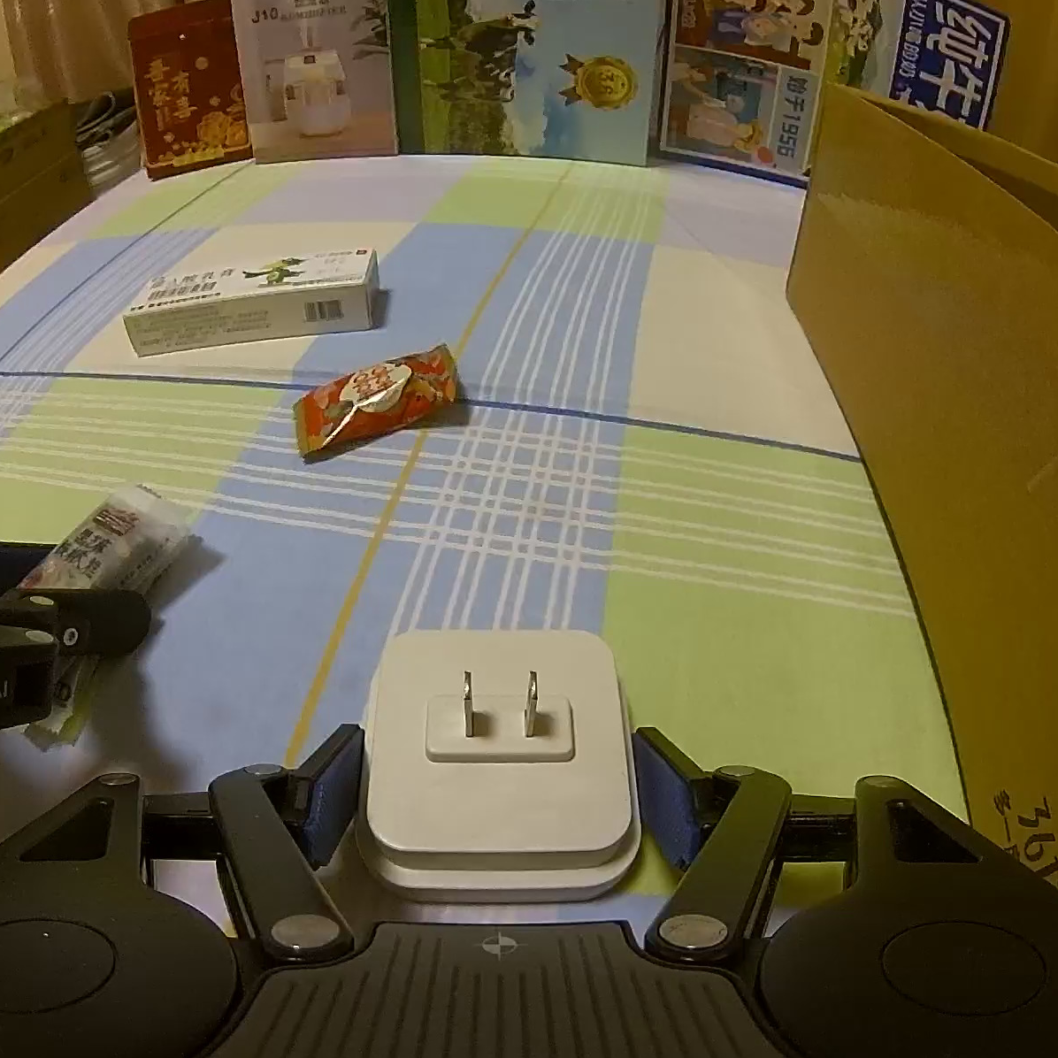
Sliding the white charger over to the brown cardboard box at (993, 315) would move it in the image in this vertical direction: up.
The white charger sits, compared with the brown cardboard box at (993, 315), to the left in the photo.
From the brown cardboard box at (993, 315), the spot where the orange-red candy wrapper at (379, 399) is lies, in the camera's frame, 182 millimetres left, 6 millimetres down and 105 millimetres forward.
